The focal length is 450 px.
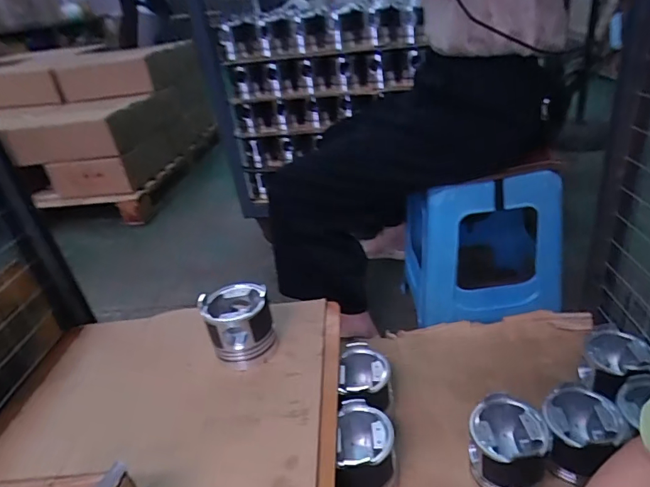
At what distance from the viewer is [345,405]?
0.631 m

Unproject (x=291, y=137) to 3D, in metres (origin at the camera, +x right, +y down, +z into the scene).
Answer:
(-0.102, -0.338, 1.438)

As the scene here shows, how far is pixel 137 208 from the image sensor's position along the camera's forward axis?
1.871m

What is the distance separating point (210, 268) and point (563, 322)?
1053 mm

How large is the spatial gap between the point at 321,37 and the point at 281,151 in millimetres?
364

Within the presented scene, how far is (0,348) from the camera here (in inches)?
28.42

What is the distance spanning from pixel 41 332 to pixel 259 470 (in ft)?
1.617

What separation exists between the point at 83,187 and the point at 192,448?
156.0cm

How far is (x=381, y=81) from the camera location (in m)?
1.301

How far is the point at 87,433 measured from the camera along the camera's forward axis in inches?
24.39

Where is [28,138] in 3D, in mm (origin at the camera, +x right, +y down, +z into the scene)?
(-1028, -367, 1660)

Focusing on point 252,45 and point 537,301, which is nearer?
point 537,301

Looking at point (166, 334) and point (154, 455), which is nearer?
point (154, 455)

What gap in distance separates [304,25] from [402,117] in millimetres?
528

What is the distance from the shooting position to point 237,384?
0.678 m

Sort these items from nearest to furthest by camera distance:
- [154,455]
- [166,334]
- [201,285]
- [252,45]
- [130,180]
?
[154,455]
[166,334]
[252,45]
[201,285]
[130,180]

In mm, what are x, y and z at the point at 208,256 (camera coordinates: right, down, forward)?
(-373, 42, 1495)

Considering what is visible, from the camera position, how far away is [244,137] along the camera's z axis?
57.12 inches

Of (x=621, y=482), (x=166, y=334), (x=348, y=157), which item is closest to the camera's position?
(x=621, y=482)

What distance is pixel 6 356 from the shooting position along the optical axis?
28.72 inches

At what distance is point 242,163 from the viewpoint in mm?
1511

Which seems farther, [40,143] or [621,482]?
[40,143]

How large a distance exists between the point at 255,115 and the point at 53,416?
3.336 ft
